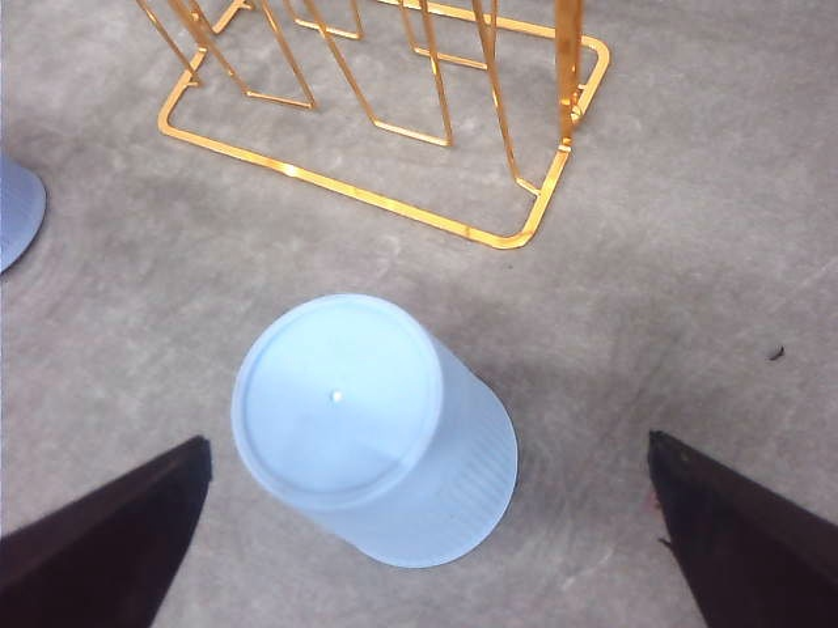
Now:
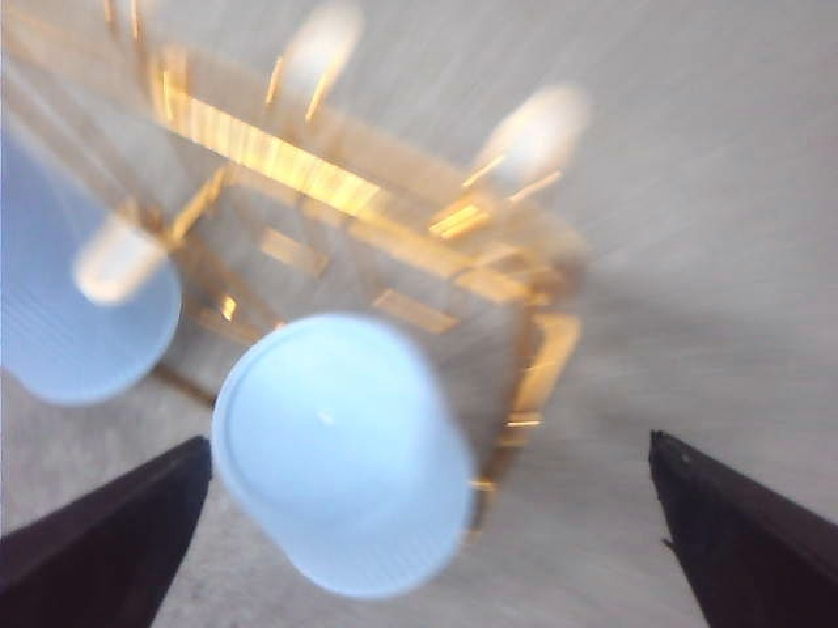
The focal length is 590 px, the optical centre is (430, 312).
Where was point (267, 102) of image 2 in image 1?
out of view
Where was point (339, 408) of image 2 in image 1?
moved
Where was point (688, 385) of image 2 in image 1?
[736, 77]
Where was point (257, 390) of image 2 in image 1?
moved
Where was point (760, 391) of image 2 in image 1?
[809, 72]
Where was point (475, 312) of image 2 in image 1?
[514, 49]
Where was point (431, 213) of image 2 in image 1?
out of view
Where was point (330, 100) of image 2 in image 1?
out of view
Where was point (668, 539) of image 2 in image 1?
on the gripper
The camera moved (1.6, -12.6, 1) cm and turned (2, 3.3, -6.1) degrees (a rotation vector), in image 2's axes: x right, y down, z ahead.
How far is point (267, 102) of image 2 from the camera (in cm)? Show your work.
In image 1: out of view, so can't triangulate
Depth by eye ≈ 38.8 cm
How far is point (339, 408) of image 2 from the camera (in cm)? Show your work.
In image 1: it moved, so can't triangulate
Depth by eye ≈ 14.9 cm
